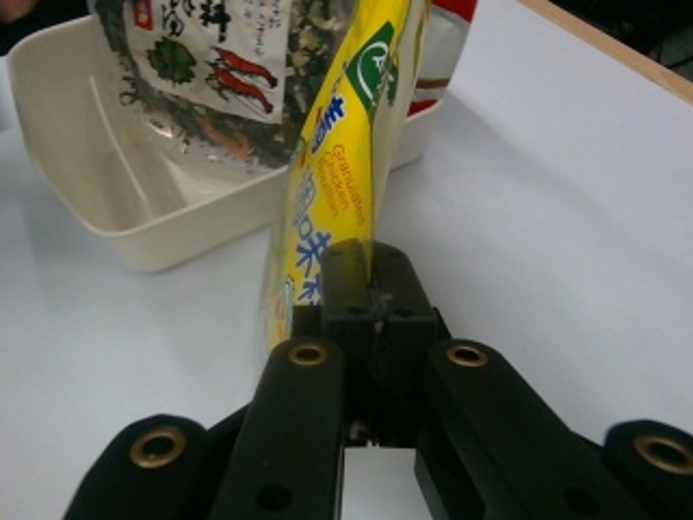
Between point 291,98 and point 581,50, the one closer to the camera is point 291,98.
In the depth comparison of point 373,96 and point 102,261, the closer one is point 373,96.
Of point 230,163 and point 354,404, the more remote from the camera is point 230,163.
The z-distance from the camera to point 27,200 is thirty-one centimetres.
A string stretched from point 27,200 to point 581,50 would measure forty-five centimetres.
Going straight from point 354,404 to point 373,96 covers seven centimetres.
